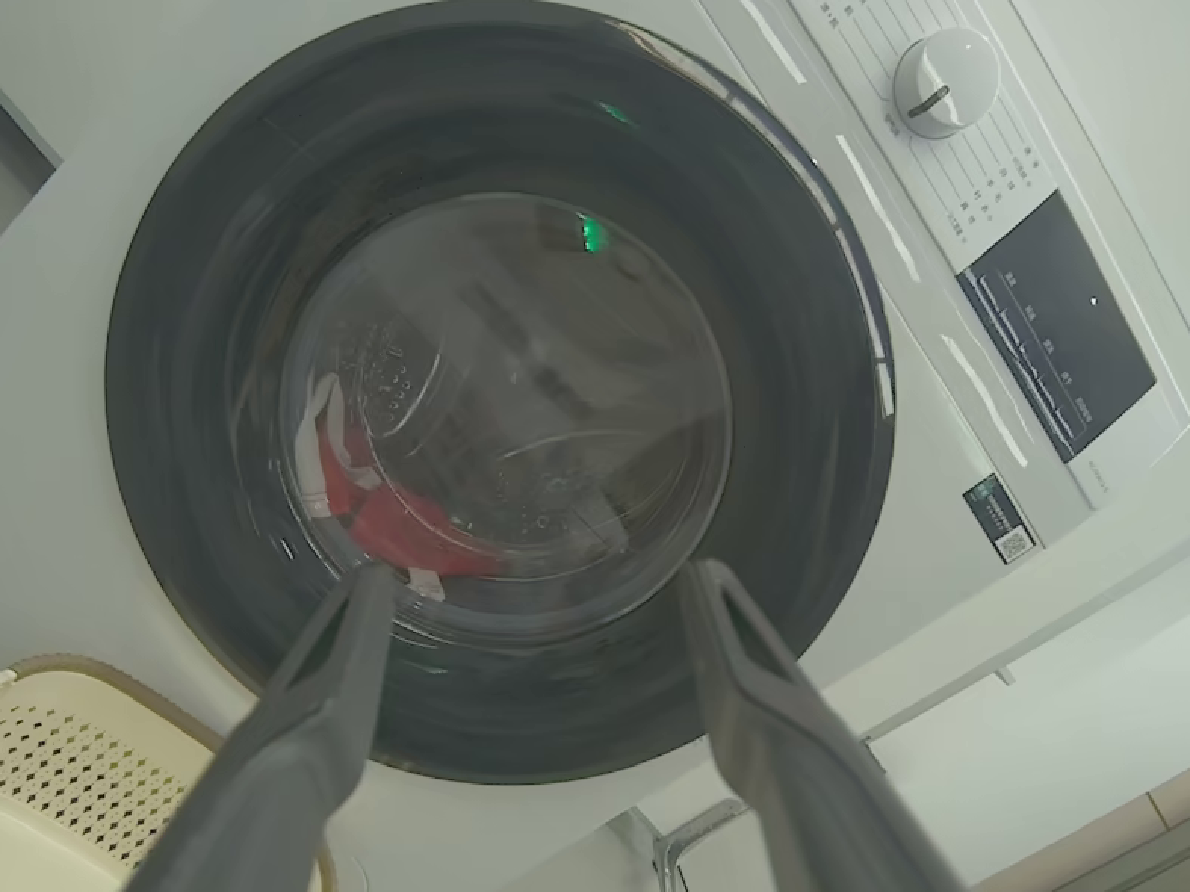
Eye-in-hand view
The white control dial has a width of 0.05 m.
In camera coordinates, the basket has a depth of 0.42 m.
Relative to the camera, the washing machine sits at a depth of 0.39 m.
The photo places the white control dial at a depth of 0.32 m.
